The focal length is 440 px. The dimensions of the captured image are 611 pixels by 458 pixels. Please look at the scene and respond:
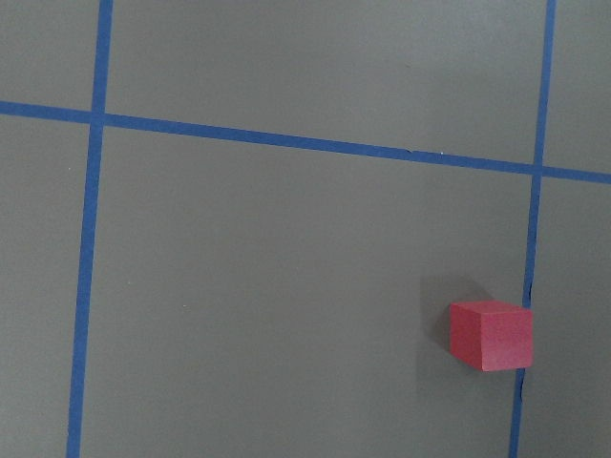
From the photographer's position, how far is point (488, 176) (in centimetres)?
42.1

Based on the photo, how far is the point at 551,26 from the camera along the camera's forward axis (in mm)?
430

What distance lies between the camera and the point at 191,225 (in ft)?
1.204

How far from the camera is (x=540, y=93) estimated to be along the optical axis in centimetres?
42.9

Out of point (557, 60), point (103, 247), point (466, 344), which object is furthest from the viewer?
point (557, 60)

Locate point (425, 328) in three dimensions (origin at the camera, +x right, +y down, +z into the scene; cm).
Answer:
(11.1, 9.1, 41.2)

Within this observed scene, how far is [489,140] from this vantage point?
420 millimetres

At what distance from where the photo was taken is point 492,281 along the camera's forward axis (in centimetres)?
42.5

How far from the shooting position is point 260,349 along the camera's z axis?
0.381m

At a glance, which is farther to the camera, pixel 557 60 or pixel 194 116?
pixel 557 60

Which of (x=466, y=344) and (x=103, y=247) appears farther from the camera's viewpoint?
(x=466, y=344)

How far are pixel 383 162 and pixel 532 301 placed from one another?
20.4 centimetres

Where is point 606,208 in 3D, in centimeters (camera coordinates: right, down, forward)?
(30.7, -2.3, 44.9)

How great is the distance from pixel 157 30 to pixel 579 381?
0.517 metres

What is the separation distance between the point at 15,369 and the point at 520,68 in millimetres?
513

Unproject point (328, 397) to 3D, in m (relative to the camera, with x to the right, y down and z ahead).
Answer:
(0.021, 0.149, 0.395)

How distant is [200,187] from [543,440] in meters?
0.415

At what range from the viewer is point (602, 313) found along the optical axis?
45.2 centimetres

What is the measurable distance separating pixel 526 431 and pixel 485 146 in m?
0.284

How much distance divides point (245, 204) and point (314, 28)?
16.4 cm

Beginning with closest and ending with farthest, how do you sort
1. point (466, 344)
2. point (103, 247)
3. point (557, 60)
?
point (103, 247) → point (466, 344) → point (557, 60)

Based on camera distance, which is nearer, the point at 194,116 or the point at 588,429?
the point at 194,116

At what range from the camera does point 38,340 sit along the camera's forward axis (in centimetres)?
34.6
